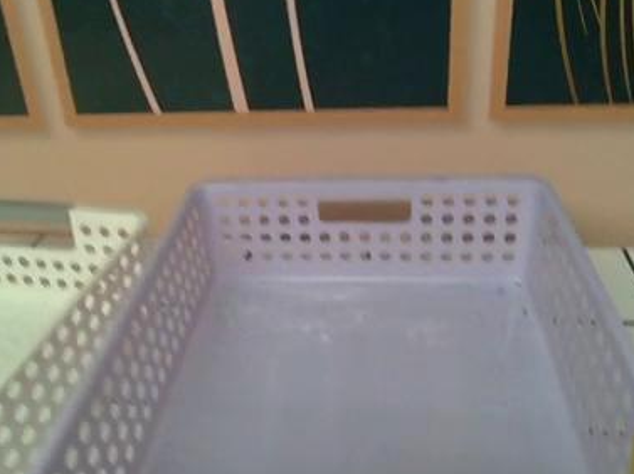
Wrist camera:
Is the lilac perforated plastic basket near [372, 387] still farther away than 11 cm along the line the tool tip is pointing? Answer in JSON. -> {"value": true}
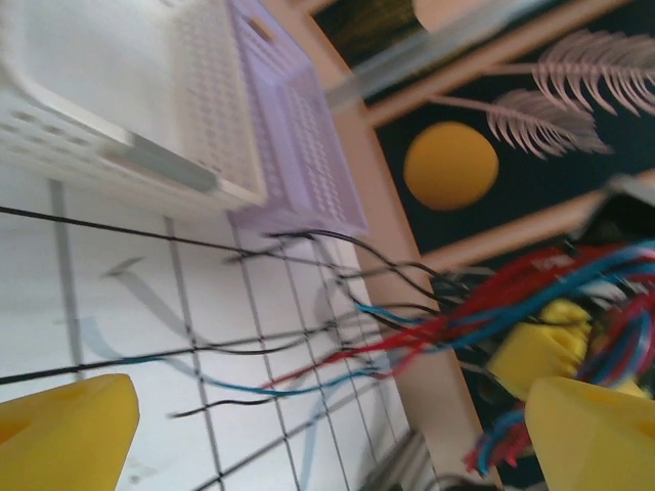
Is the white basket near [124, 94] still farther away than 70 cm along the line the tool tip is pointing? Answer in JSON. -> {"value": false}
